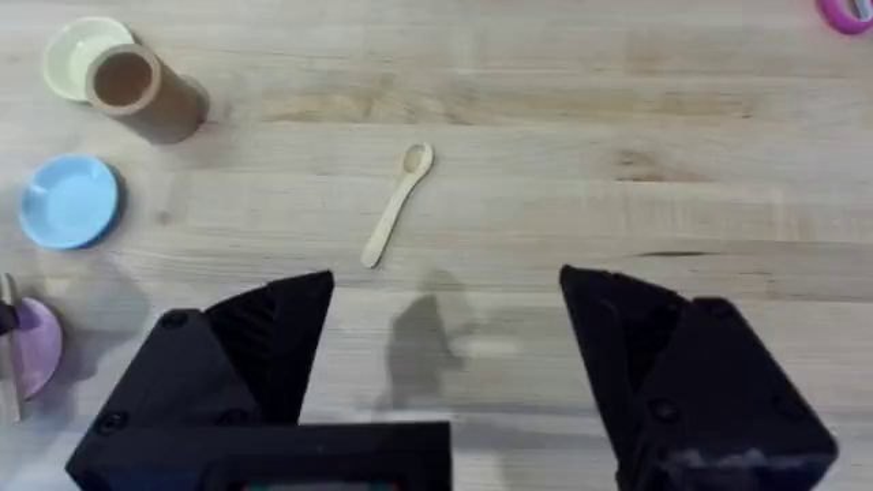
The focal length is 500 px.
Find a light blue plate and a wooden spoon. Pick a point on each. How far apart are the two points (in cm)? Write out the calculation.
Light blue plate: pixel (68, 201), depth ≈ 40.6 cm
Wooden spoon: pixel (397, 205), depth ≈ 39.4 cm
Gap across the image ≈ 26.9 cm
Depth gap = 40.6 - 39.4 = 1.2 cm
Total distance = √(gap across the image² + depth gap²) = √(26.9² + 1.2²) = 26.9 cm
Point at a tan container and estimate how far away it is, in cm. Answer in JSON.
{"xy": [137, 89], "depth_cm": 38.9}
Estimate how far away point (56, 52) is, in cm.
42.8
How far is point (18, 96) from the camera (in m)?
0.432
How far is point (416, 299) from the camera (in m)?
0.383
